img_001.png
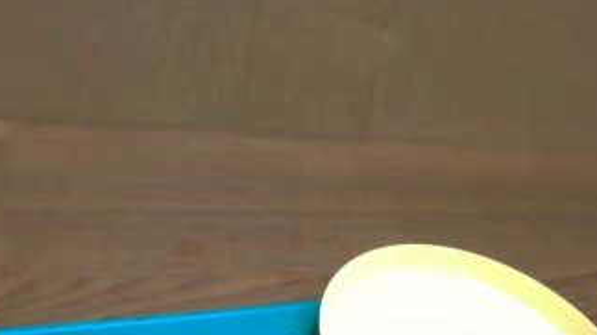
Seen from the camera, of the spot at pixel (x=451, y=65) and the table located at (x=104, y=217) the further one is the spot at pixel (x=451, y=65).
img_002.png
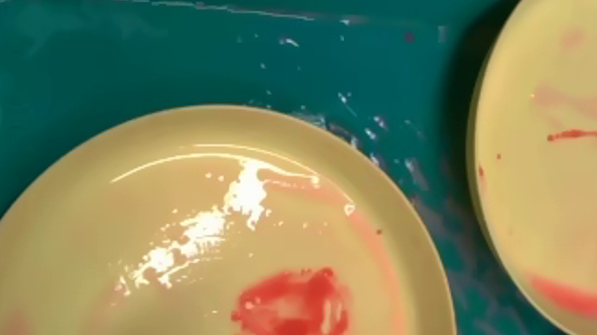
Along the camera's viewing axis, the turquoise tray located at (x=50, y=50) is 0.224 metres out.
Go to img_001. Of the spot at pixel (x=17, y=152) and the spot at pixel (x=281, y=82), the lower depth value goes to the spot at pixel (x=17, y=152).
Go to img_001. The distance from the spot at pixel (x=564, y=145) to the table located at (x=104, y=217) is 0.595 metres.
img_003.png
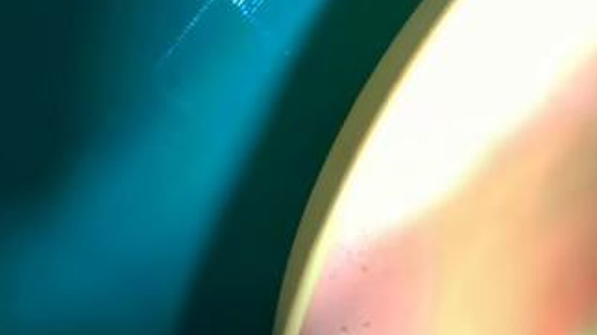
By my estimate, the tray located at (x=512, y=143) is 0.095 metres from the camera.
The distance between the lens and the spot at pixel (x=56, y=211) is 0.075 metres.
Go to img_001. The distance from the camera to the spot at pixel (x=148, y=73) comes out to 0.598 metres.
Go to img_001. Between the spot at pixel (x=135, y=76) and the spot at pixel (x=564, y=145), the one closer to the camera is the spot at pixel (x=135, y=76).
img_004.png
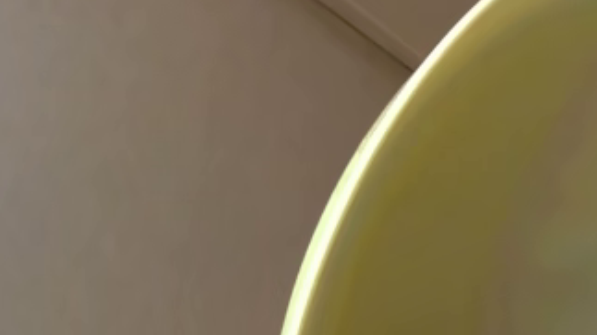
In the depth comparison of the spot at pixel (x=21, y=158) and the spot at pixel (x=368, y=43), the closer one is the spot at pixel (x=21, y=158).
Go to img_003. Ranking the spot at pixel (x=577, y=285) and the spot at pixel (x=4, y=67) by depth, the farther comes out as the spot at pixel (x=577, y=285).
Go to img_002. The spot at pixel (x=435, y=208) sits 0.268 metres from the camera.
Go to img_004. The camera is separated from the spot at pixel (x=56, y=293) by 0.605 metres.
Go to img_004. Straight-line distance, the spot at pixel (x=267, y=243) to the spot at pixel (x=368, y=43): 0.304 metres.
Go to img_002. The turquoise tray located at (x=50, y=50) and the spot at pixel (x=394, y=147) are 0.145 metres apart.
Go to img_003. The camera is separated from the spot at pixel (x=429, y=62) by 0.085 metres.
